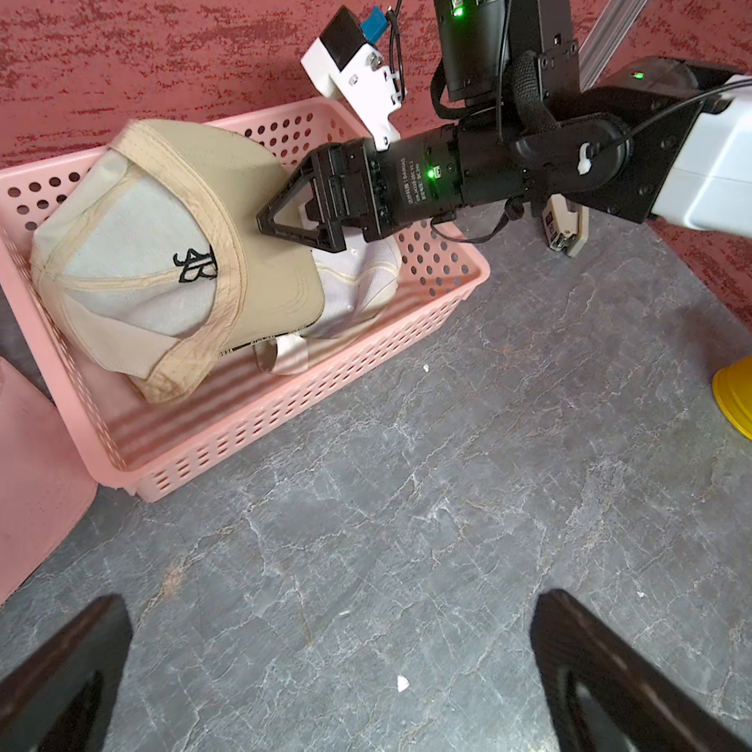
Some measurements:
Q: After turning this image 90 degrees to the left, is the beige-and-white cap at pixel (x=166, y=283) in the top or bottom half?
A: bottom
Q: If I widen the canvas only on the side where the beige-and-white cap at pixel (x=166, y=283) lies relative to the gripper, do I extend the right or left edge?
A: left
